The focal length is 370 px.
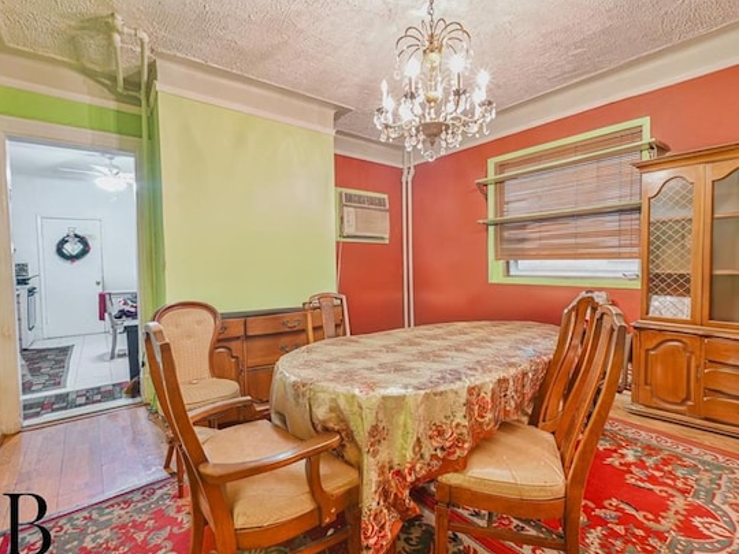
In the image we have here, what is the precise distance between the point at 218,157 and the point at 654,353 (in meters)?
3.45

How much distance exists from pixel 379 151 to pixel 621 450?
3.54 meters

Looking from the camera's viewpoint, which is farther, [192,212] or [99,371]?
[99,371]

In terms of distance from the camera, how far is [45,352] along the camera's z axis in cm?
515

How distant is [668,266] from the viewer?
8.53ft

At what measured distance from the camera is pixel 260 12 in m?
2.06

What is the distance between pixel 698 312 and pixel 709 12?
1776 mm

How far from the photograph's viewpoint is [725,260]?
2442mm

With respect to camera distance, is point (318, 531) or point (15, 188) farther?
point (15, 188)

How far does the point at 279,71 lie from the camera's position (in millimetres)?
2712

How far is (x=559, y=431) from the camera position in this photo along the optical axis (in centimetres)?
157

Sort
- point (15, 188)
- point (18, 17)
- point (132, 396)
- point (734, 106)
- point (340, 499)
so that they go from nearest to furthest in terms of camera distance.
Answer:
point (340, 499)
point (18, 17)
point (734, 106)
point (132, 396)
point (15, 188)

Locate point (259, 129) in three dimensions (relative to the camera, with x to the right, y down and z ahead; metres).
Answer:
(-0.89, -1.19, 2.98)

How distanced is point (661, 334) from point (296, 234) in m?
2.83

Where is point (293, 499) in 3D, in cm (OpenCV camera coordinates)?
(-23, 68, 113)

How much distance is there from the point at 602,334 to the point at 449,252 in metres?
2.93

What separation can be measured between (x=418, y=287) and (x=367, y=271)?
2.35 ft

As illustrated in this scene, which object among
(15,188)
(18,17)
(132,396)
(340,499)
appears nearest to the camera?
(340,499)

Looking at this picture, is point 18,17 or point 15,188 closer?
point 18,17

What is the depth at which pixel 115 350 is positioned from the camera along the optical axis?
5.03 meters

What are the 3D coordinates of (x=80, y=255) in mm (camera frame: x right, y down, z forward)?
(-4882, -368, 6193)

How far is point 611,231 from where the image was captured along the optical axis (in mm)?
2947

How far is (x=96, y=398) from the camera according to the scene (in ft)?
10.8
